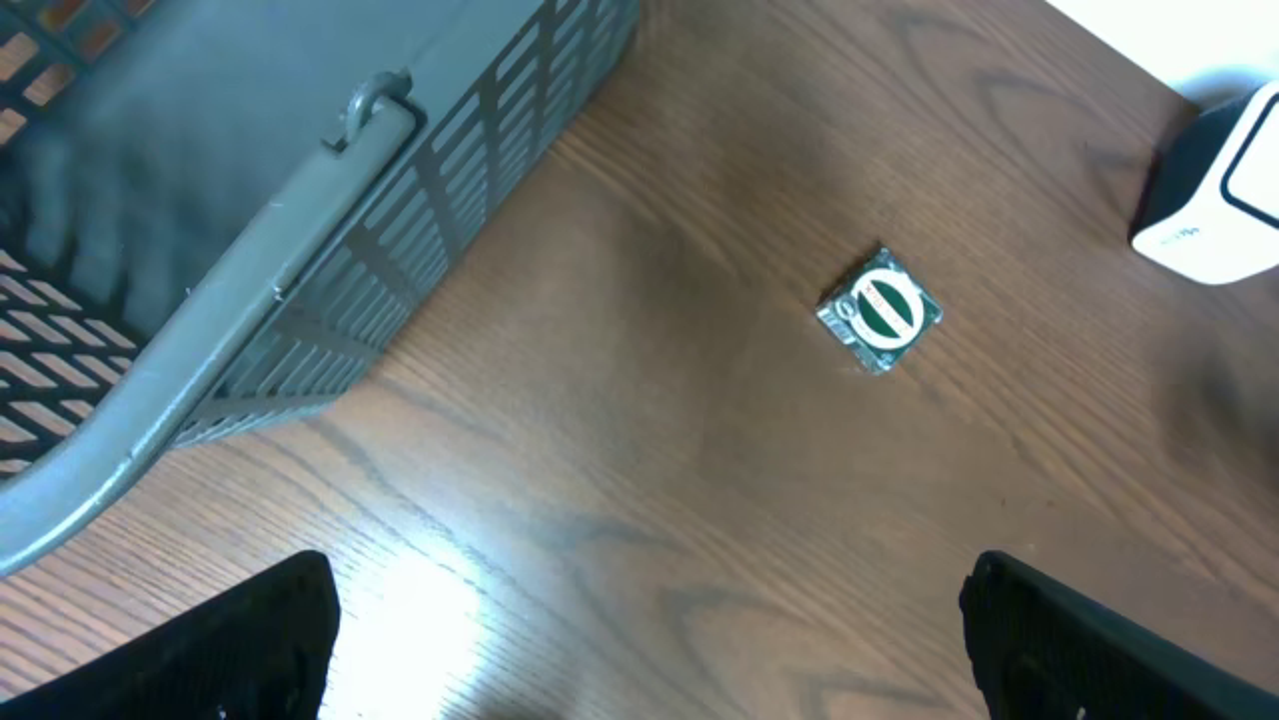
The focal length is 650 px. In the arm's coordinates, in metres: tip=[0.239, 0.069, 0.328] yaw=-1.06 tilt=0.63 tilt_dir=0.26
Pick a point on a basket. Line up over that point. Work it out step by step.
Basket: at (196, 357)
Spot straight below the gripper: (551, 486)
Gap right in the picture ≈ -0.097 m
Gap up in the picture ≈ 0.043 m
Picture right, in the arm's axes = (cos(yaw), sin(yaw)) = (cos(-1.06), sin(-1.06)) = (0.489, -0.872)
Picture up, in the arm's axes = (-sin(yaw), cos(yaw)) = (0.872, 0.489)
Move = gap right * picture right + gap up * picture up = -0.097 * (0.489, -0.872) + 0.043 * (0.872, 0.489) = (-0.010, 0.106) m
New position = tip + move = (0.239, 0.069) + (-0.010, 0.106) = (0.229, 0.175) m
Length of the move = sqrt((-0.010)^2 + 0.106^2) = 0.106 m
Lined up already (within 0.02 m)? 0.106 >= 0.02, so no
